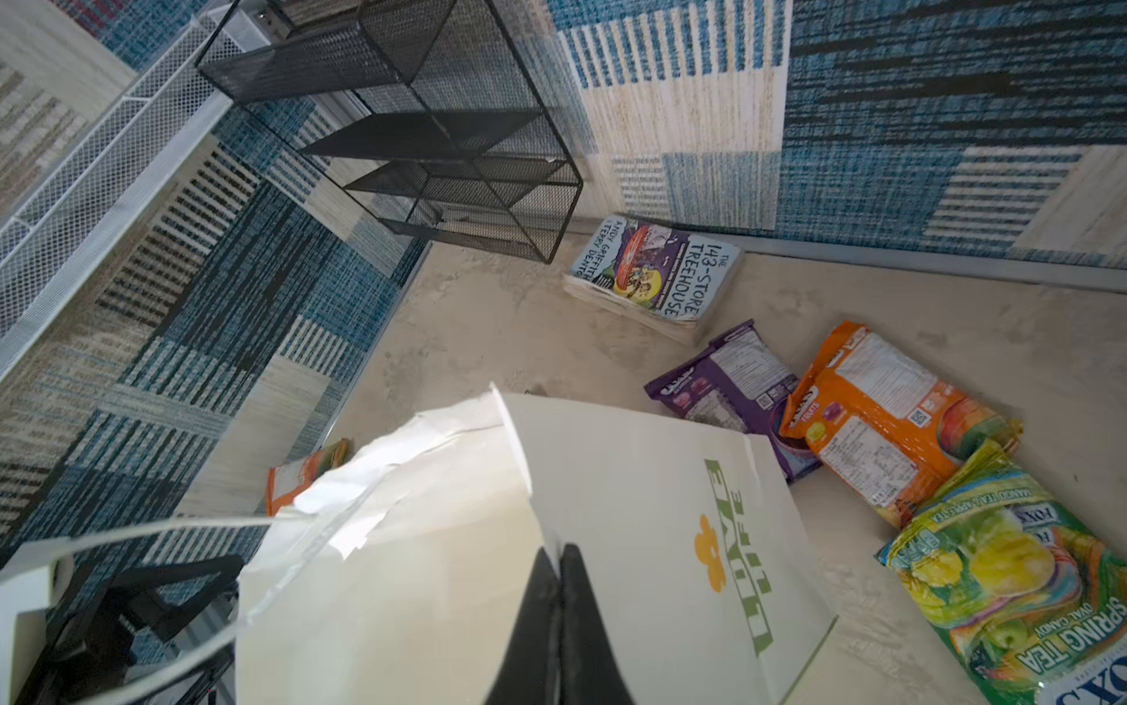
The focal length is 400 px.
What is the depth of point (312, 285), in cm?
68.1
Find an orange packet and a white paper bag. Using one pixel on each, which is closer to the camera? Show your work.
Orange packet: pixel (894, 429), depth ≈ 34.0 cm
White paper bag: pixel (663, 547), depth ≈ 12.1 cm
Comparison: 12.1 < 34.0
Closer to the camera: white paper bag
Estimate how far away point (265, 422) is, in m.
0.664
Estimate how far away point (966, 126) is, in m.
0.325
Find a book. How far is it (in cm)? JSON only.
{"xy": [655, 272], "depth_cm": 50.3}
